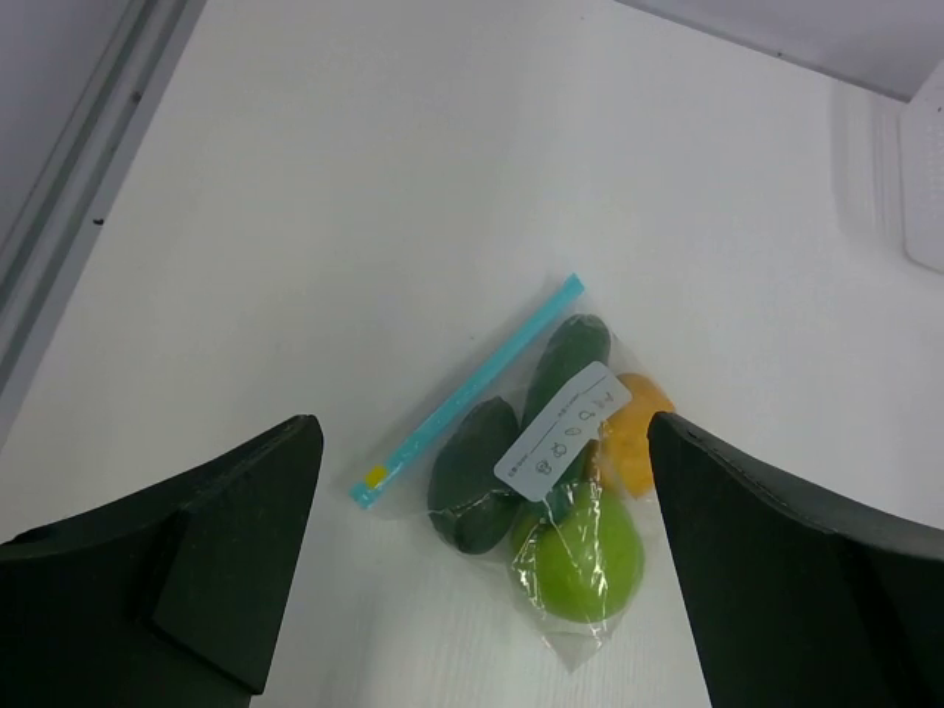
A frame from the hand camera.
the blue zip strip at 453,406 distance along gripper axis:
5.9 in
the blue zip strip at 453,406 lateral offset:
left 0.8 in
